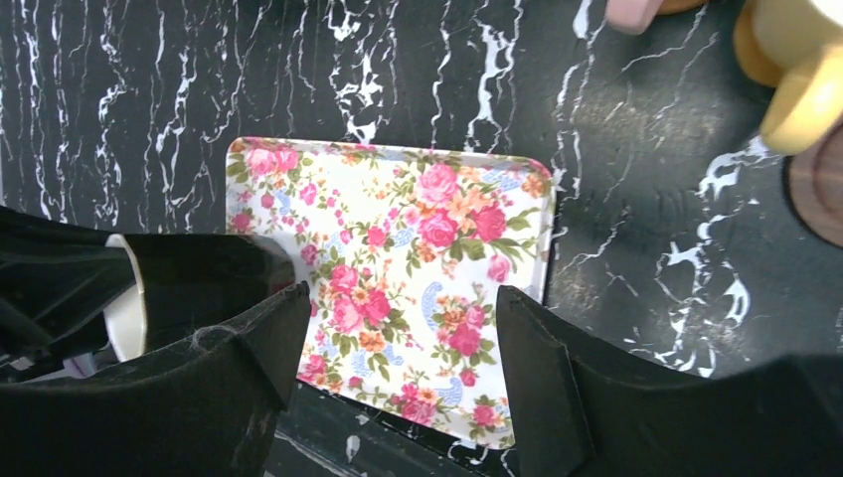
What's the remaining forward stroke to the floral tray seen at column 408, row 228? In centimeters, please.
14.4 centimeters

How far away from the fingertips is the yellow cup seen at column 788, row 30? In centimeters, please.
18.3 centimeters

